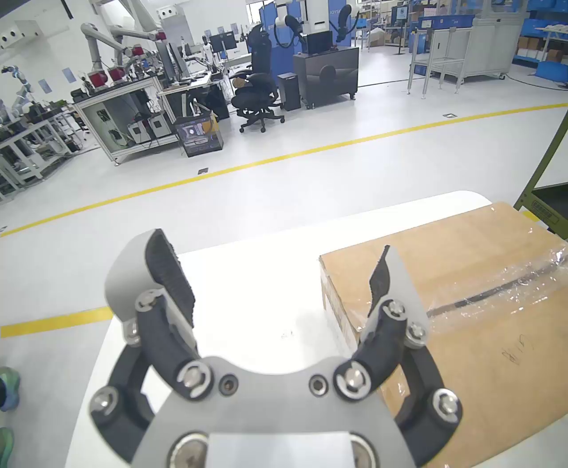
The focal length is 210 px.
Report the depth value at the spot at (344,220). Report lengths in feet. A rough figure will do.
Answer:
approx. 2 feet
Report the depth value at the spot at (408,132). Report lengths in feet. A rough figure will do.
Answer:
approx. 7 feet
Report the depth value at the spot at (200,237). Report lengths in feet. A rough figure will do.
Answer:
approx. 5 feet
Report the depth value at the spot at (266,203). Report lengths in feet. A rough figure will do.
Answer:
approx. 6 feet
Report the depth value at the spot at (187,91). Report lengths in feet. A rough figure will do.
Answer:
approx. 8 feet
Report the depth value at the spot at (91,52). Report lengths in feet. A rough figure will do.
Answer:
approx. 8 feet
